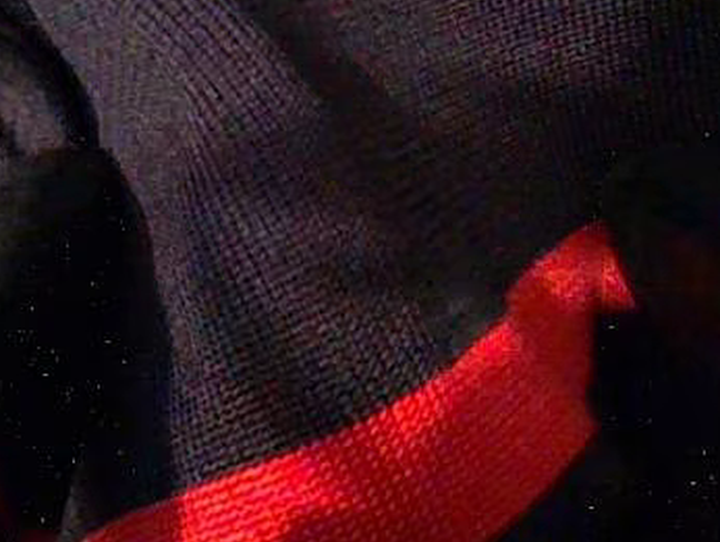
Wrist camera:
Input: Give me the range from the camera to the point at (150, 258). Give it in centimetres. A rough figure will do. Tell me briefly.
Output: The estimated depth of the point at (150, 258) from the camera is 8cm.
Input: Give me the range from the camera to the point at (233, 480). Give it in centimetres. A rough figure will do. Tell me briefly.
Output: The estimated depth of the point at (233, 480) from the camera is 8cm.
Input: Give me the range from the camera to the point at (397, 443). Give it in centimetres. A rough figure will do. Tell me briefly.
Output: The estimated depth of the point at (397, 443) from the camera is 8cm.
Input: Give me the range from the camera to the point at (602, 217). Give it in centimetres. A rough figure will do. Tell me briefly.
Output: The estimated depth of the point at (602, 217) from the camera is 10cm.
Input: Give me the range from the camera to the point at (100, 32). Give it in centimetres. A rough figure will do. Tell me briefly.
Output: The estimated depth of the point at (100, 32) from the camera is 8cm.
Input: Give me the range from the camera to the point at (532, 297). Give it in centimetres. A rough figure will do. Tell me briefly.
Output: The estimated depth of the point at (532, 297) from the camera is 9cm.
